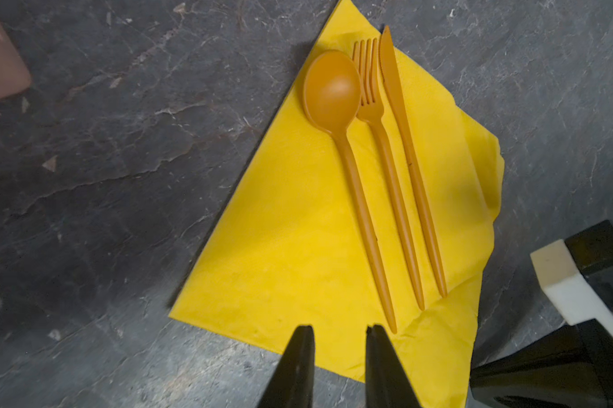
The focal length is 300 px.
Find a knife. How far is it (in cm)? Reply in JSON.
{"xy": [387, 48], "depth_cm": 21.0}
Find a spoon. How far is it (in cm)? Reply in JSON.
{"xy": [333, 84], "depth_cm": 17.6}
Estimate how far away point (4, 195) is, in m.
0.12
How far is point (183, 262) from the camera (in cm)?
15.1
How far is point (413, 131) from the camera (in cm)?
22.2
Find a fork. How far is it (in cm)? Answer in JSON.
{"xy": [369, 113], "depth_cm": 20.2}
